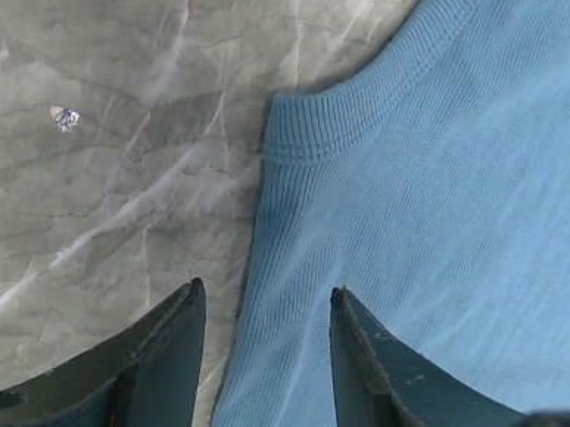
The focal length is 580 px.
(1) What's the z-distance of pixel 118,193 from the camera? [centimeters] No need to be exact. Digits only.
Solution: 16
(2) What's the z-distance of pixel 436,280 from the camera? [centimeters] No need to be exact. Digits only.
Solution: 24
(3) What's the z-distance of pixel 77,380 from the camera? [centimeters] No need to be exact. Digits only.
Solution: 8
